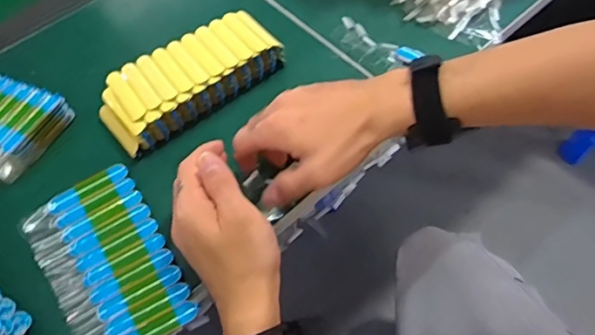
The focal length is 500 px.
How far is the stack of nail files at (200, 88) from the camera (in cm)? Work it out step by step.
Endpoints: (106, 127), (263, 26)
Actual span ≈ 17.4 cm
Span in pixels = √((263 − 106)² + (127 − 26)²) = 187 px
Distance = focal length × actual span / span in pixels = 500 × 17.4 / 187 = 46.5 cm
